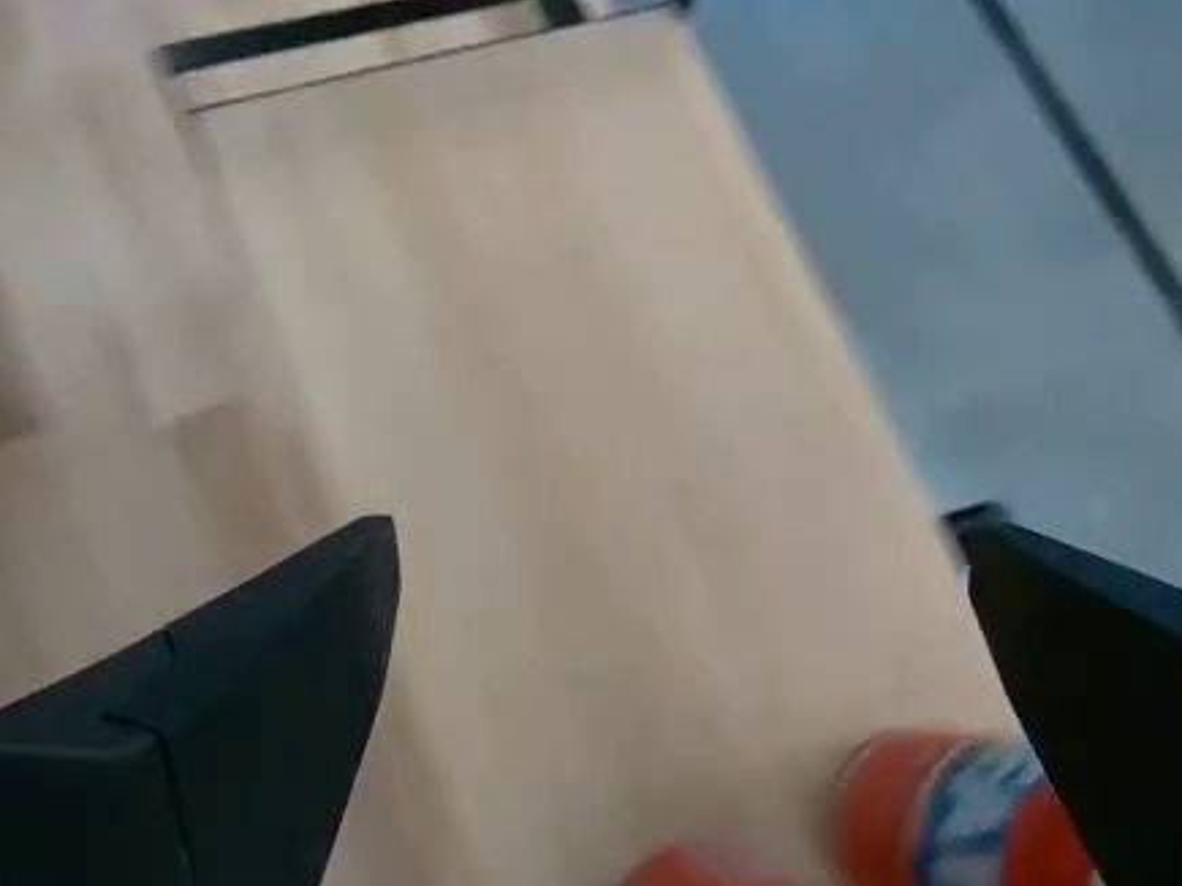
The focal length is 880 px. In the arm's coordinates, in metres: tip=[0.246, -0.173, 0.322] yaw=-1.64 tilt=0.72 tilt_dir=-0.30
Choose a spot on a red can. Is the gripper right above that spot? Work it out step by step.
Red can: at (949, 822)
Where the gripper would land: (543, 651)
Offset right in the picture ≈ 0.103 m
Offset up in the picture ≈ -0.046 m
Picture right, in the arm's axes = (cos(yaw), sin(yaw)) = (cos(-1.64), sin(-1.64)) = (-0.069, -0.998)
Picture up, in the arm's axes = (-sin(yaw), cos(yaw)) = (0.998, -0.069)
Move = offset right × picture right + offset up × picture up = 0.103 × (-0.069, -0.998) + (-0.046) × (0.998, -0.069) = (-0.053, -0.100) m
New position = tip + move = (0.246, -0.173) + (-0.053, -0.100) = (0.193, -0.273) m
Distance to move = √((-0.053)² + (-0.100)²) = 0.113 m
Lined up (within 0.02 m)? 0.113 ≥ 0.02, so no
